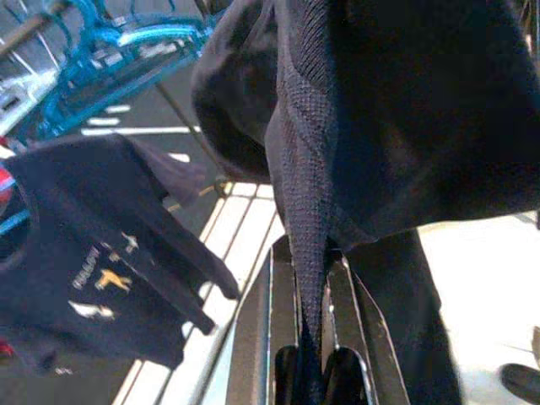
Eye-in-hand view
Is distance camera to the spot at (319, 79) smaller than 20 centimeters?
(A) Yes (B) No
(A)

Is distance camera to the spot at (290, 218) smaller than 7 centimeters?
(A) Yes (B) No
(B)

Is distance camera to the spot at (339, 255) smaller than 11 centimeters?
(A) No (B) Yes
(B)

Is distance camera to the spot at (388, 221) smaller than 5.7 centimeters?
(A) No (B) Yes
(A)

Is distance camera to the spot at (319, 233) smaller than 10 centimeters?
(A) Yes (B) No
(A)

Is distance camera to the spot at (290, 186) smaller than 6 centimeters?
(A) Yes (B) No
(B)

